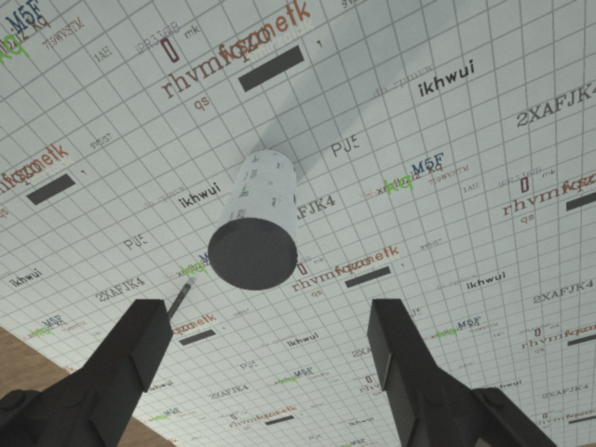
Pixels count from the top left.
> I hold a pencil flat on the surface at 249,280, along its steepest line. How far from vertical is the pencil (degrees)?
90
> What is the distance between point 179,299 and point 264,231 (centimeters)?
24.9
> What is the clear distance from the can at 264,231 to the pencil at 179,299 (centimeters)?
14.4
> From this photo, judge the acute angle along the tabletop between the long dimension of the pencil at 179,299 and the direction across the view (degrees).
57
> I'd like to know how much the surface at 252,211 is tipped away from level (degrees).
90
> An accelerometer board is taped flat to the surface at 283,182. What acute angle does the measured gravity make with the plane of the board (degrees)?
0
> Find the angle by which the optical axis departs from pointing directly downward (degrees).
31
